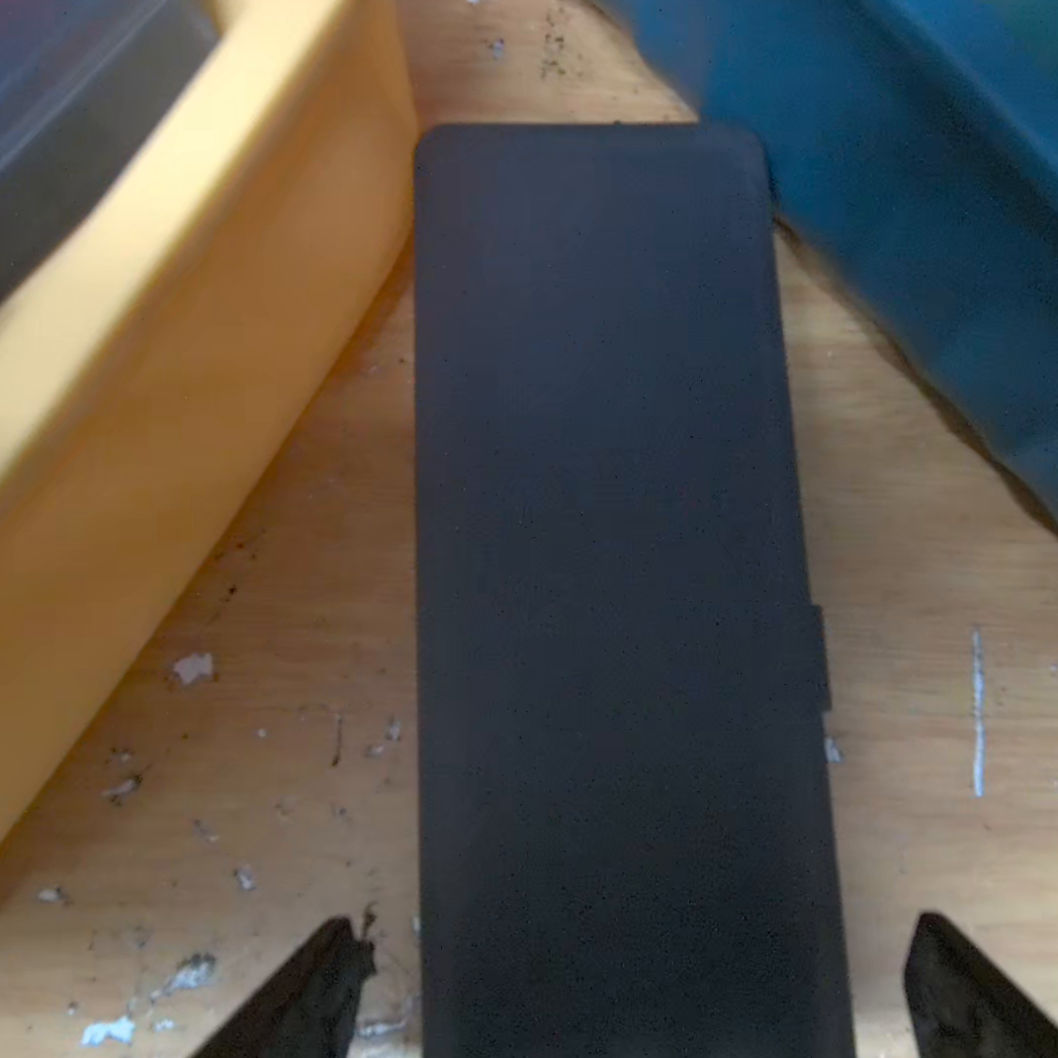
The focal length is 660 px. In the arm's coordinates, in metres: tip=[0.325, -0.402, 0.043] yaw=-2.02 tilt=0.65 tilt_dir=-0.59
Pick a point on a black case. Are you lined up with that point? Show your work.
Black case: pixel (609, 538)
Spot straight below the gripper: (615, 940)
Gap right in the picture ≈ 0.000 m
Gap up in the picture ≈ 0.058 m
Picture right, in the arm's axes = (cos(yaw), sin(yaw)) = (cos(-2.02), sin(-2.02)) = (-0.434, -0.901)
Picture up, in the arm's axes = (-sin(yaw), cos(yaw)) = (0.901, -0.434)
Move = gap right × picture right + gap up × picture up = 0.000 × (-0.434, -0.901) + 0.058 × (0.901, -0.434) = (0.052, -0.025) m
Goal = tip + move = (0.325, -0.402) + (0.052, -0.025) = (0.377, -0.427) m
Distance to move = √(0.052² + (-0.025)²) = 0.058 m
Lined up (within 0.02 m)? 0.058 ≥ 0.02, so no
